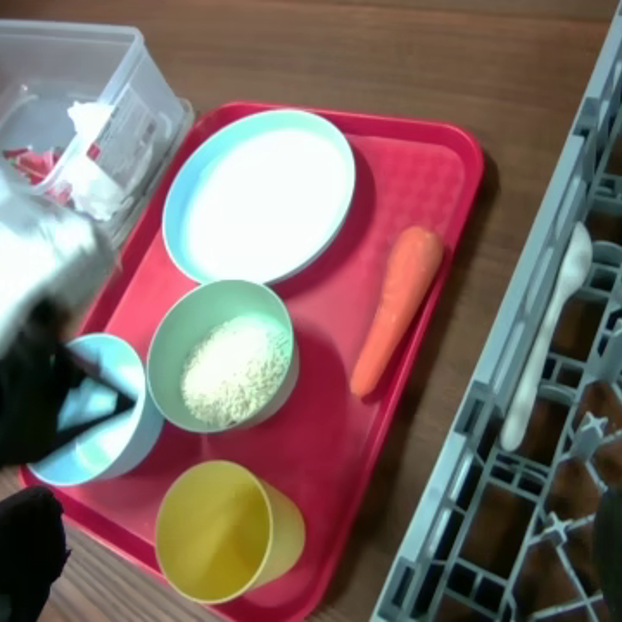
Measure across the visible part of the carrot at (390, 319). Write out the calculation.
Physical size ≈ 12.8 cm
Edges: (359, 397), (426, 230)
Size in the image = √((426 - 359)² + (397 - 230)²) = 180 px
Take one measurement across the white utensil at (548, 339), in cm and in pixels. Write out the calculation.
Physical size ≈ 14.8 cm
Edges: (509, 449), (587, 233)
Size in the image = √((587 - 509)² + (449 - 233)²) = 230 px
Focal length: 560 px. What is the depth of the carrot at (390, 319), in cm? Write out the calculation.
Distance = focal length · physical size / size in the image = 560 · 12.8 / 180 = 39.8 cm
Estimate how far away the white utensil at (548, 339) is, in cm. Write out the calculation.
Distance = focal length · physical size / size in the image = 560 · 14.8 / 230 = 36.0 cm
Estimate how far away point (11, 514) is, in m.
0.080
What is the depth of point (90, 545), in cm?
43.0
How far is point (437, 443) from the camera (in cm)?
37.8
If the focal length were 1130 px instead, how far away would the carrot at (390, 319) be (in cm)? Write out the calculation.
Distance = focal length · physical size / size in the image = 1130 · 12.8 / 180 = 80.4 cm
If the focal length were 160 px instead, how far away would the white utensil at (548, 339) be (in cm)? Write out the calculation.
Distance = focal length · physical size / size in the image = 160 · 14.8 / 230 = 10.3 cm
